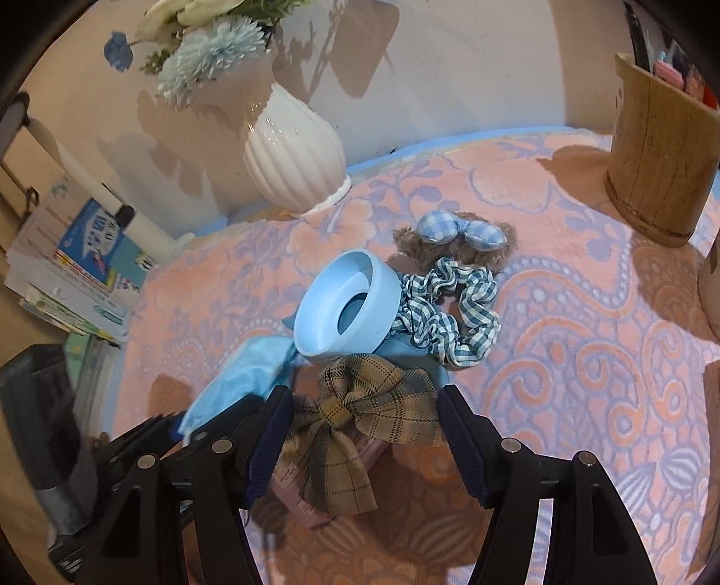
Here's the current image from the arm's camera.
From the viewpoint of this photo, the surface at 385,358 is 5.3 inches away.
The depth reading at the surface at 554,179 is 6.2 inches.
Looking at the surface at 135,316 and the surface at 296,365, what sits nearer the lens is the surface at 296,365.
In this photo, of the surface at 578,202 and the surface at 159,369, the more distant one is the surface at 159,369.
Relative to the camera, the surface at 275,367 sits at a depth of 6.3 inches.
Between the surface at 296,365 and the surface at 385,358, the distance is 2.7 inches.
